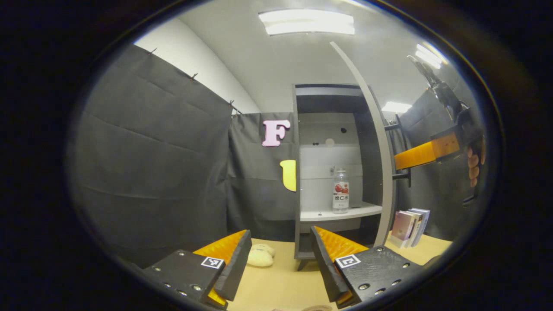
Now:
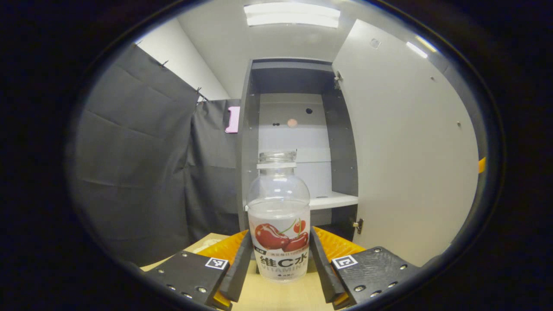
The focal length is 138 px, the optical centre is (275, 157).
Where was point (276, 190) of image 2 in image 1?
moved
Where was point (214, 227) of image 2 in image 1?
hidden
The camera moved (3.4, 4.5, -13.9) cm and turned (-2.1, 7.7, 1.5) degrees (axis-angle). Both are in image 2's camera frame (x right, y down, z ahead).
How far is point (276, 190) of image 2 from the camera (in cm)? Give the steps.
Match in image 1: it moved, so can't triangulate
Depth ≈ 11.3 cm
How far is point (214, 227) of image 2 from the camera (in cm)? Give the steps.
Match in image 1: hidden, so can't triangulate
Depth ≈ 86.1 cm
